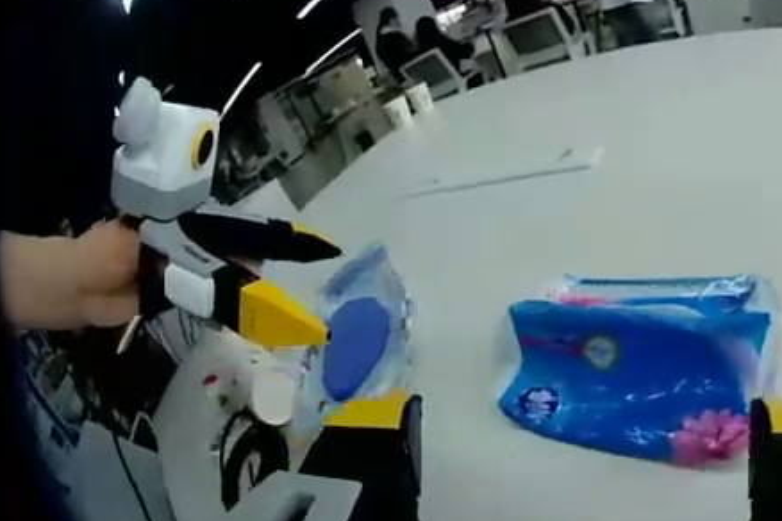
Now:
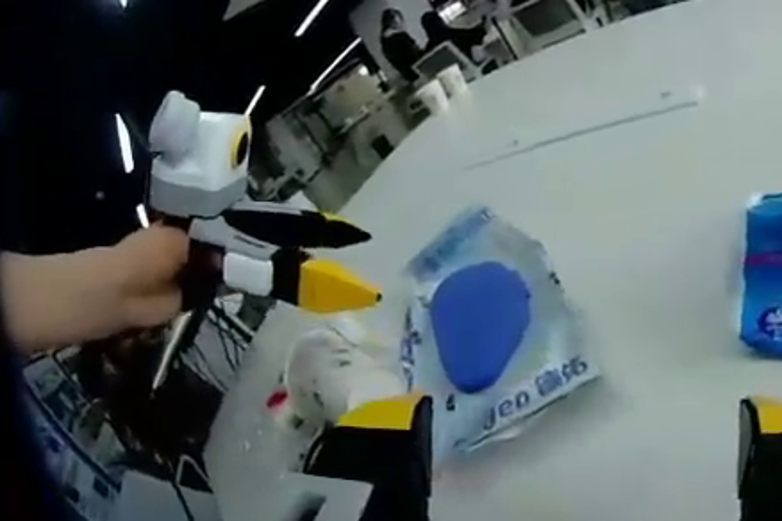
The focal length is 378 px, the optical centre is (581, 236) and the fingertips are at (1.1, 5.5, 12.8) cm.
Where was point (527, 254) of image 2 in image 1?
[396, 297]
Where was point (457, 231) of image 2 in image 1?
[359, 263]
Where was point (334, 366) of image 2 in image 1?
[247, 362]
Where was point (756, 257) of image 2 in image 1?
[531, 341]
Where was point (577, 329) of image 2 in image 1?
[403, 371]
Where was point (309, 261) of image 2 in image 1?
[252, 283]
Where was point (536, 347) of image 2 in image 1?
[377, 378]
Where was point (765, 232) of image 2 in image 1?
[537, 322]
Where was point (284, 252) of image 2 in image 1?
[228, 269]
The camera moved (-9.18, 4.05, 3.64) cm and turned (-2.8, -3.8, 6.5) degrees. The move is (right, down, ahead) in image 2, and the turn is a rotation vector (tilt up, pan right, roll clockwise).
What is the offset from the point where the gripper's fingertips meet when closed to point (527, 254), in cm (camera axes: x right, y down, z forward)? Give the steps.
In image 1: (396, 297)
Lens distortion: too large to triangulate
Depth ≈ 26.2 cm
Right of the camera = (x - centre x) · depth / focal length = (527 - 581) · 26.2 / 378 = -3.7 cm
Down from the camera = (y - centre y) · depth / focal length = (254 - 236) · 26.2 / 378 = 1.2 cm
Offset = (right, down, depth) - fingertips = (-3.7, 1.2, 26.2) - (1.1, 5.5, 12.8) = (-4.8, -4.3, 13.4) cm
Between the fingers? no
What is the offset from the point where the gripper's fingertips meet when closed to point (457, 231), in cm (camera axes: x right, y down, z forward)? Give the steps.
In image 1: (359, 263)
Lens distortion: too large to triangulate
Depth ≈ 31.3 cm
Right of the camera ≈ -10.6 cm
Down from the camera ≈ -0.5 cm
Offset = (right, down, depth) - fingertips = (-10.6, -0.5, 31.3) - (1.1, 5.5, 12.8) = (-11.7, -6.0, 18.5) cm
Between the fingers? no
